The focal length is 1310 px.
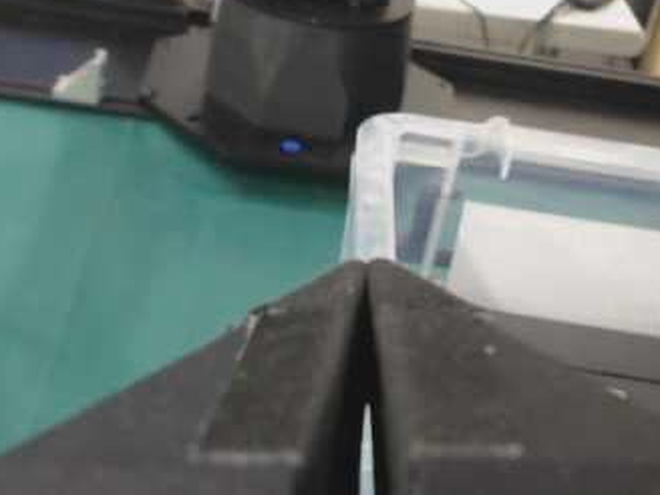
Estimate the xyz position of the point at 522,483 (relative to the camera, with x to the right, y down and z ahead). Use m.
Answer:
(0.013, 0.016, 0.087)

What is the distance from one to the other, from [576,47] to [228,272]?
51.3 cm

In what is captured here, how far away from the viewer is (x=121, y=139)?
2.247ft

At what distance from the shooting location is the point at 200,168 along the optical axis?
673 mm

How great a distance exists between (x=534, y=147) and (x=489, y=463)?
1.343 feet

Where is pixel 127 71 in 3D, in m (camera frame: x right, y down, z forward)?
(-0.115, -0.100, 0.750)

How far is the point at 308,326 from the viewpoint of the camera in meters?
0.131

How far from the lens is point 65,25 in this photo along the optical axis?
2.606 ft

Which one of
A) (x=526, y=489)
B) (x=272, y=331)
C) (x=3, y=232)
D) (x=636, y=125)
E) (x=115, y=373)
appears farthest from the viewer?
(x=636, y=125)

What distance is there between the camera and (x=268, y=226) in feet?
2.075

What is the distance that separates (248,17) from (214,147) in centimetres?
6.6

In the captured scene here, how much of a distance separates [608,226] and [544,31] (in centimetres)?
53.3

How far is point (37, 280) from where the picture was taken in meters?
0.570

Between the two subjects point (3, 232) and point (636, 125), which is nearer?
point (3, 232)

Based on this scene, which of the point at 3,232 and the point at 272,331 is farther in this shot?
the point at 3,232

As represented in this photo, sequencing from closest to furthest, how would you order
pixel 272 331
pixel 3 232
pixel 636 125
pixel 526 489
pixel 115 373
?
pixel 526 489
pixel 272 331
pixel 115 373
pixel 3 232
pixel 636 125

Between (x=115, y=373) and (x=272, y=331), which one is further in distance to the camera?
(x=115, y=373)

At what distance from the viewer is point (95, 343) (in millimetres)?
538

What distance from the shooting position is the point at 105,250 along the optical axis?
596 millimetres

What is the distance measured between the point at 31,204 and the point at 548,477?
1.809ft

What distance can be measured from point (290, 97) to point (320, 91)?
15mm

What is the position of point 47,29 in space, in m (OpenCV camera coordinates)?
(-0.168, -0.130, 0.785)

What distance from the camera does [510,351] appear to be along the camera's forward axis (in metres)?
0.116
